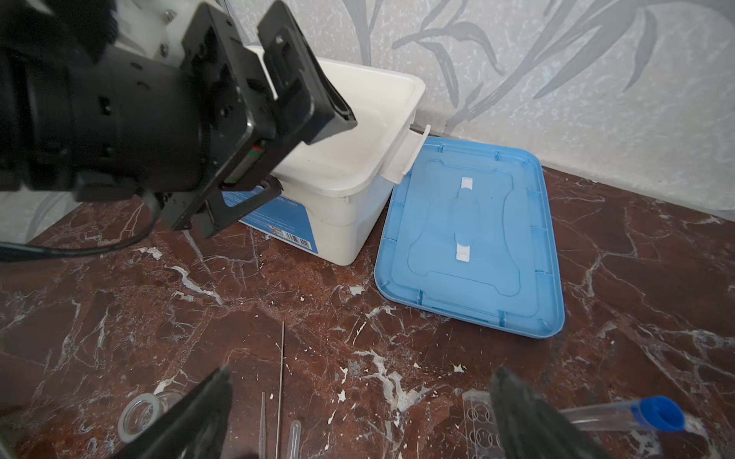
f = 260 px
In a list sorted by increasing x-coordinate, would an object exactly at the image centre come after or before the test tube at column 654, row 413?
before

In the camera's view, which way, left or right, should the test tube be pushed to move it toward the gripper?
left

